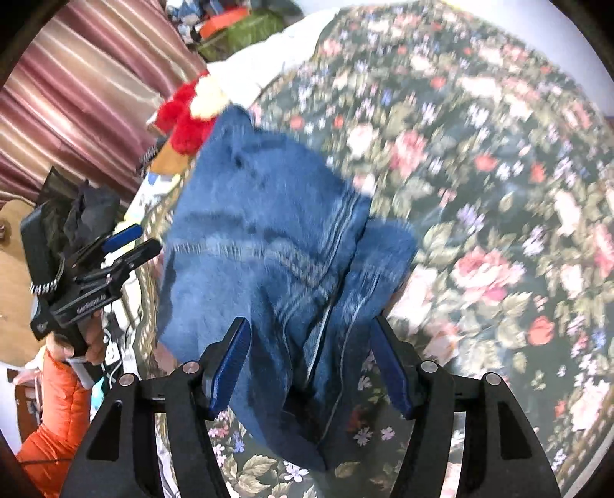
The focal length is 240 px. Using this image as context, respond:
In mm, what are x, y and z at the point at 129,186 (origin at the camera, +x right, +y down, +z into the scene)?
(-1307, -507, 1268)

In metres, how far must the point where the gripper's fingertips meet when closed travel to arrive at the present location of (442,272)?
0.124

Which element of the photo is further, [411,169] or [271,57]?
[271,57]

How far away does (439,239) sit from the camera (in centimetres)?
18.9

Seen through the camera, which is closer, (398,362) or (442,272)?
(398,362)

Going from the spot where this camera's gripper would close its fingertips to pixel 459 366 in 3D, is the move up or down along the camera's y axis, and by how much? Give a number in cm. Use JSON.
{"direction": "down", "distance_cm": 5.0}

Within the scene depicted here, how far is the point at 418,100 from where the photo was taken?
8.80 inches

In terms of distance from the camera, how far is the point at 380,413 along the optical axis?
15.4 cm

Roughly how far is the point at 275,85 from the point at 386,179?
34.9 centimetres

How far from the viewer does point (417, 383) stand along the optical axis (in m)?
0.068

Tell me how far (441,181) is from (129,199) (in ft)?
6.152

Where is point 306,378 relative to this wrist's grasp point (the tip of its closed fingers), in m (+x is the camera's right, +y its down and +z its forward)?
(-0.005, 0.057, 0.036)

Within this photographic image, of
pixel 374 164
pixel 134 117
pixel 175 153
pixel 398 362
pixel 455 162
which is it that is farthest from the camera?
pixel 134 117

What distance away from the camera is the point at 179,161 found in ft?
1.804

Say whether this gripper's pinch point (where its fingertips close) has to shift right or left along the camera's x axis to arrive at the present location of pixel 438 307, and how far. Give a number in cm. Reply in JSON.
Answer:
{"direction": "right", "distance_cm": 10.4}

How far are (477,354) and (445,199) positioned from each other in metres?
0.141

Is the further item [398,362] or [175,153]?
[175,153]

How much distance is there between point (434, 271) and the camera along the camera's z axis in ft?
0.602

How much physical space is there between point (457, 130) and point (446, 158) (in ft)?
0.142

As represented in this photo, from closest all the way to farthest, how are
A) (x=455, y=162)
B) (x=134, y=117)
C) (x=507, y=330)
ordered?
(x=507, y=330) → (x=455, y=162) → (x=134, y=117)

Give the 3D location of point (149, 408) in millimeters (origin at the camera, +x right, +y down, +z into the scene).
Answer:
(-59, 56, 58)

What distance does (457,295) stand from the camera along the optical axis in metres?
0.169

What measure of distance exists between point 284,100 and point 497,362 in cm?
45.1

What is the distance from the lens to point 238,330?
0.341 feet

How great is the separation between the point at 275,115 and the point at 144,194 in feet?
2.230

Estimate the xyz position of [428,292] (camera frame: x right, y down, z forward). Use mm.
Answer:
(98, 30, 181)

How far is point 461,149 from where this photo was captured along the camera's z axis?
7.39 inches
